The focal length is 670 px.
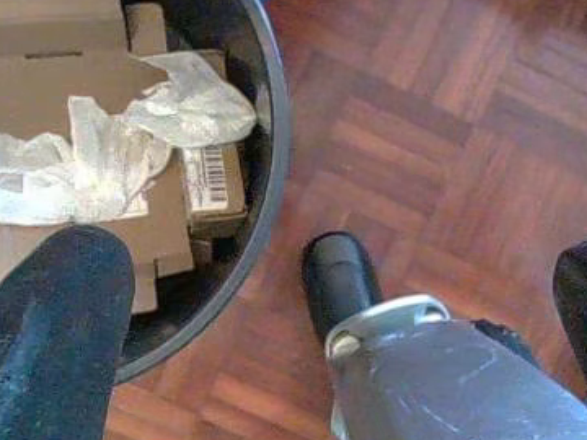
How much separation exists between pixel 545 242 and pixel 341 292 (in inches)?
8.64

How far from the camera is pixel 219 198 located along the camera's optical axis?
1.440 feet

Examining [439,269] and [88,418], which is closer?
[88,418]

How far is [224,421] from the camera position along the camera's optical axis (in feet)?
2.113

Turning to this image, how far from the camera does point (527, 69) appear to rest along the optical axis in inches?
25.42

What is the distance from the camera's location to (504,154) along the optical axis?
64.4cm

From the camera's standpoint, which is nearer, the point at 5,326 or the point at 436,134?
the point at 5,326

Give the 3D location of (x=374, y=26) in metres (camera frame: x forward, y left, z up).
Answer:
(0.641, -0.078, 0.188)

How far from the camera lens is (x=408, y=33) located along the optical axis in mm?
643

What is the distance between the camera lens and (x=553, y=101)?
647 millimetres

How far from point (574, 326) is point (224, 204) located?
1.159 feet

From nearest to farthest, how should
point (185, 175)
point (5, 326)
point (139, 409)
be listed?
point (5, 326), point (185, 175), point (139, 409)

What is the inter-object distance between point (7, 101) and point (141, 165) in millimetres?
99

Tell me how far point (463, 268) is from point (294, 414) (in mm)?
222

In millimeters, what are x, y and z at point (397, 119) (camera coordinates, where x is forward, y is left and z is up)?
(641, -101, 98)

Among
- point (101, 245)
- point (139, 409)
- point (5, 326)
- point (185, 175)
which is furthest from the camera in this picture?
point (139, 409)

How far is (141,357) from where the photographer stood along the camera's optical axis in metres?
0.355

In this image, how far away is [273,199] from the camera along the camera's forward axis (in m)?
0.374

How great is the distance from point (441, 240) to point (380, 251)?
0.061 metres

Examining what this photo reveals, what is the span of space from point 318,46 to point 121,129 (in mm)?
262

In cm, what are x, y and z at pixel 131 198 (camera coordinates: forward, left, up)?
(44.9, 11.1, 1.5)

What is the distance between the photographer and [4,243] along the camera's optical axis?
1.428 ft

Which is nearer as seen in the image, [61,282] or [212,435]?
[61,282]
